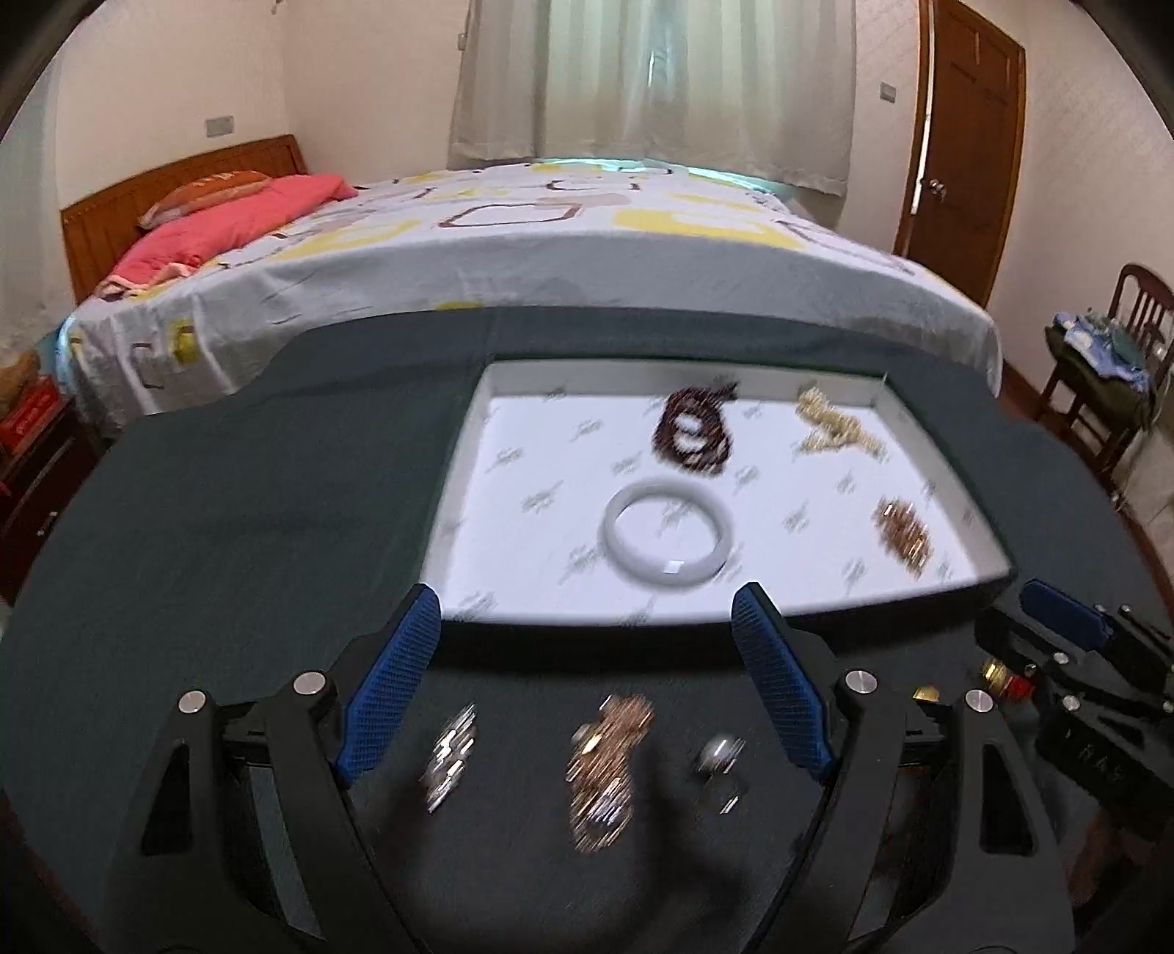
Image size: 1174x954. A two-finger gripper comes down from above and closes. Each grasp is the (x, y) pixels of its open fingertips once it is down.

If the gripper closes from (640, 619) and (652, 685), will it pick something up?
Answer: Yes

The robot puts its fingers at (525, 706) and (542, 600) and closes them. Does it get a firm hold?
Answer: Yes

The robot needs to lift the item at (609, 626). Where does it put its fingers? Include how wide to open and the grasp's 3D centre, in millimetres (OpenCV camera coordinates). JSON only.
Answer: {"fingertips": [[570, 699], [588, 607]], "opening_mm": 44, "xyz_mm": [-3, 74, 178]}

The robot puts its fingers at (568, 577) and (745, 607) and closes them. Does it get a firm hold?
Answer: No

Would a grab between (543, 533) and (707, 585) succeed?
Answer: No

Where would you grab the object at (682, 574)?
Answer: [[586, 512], [749, 548]]

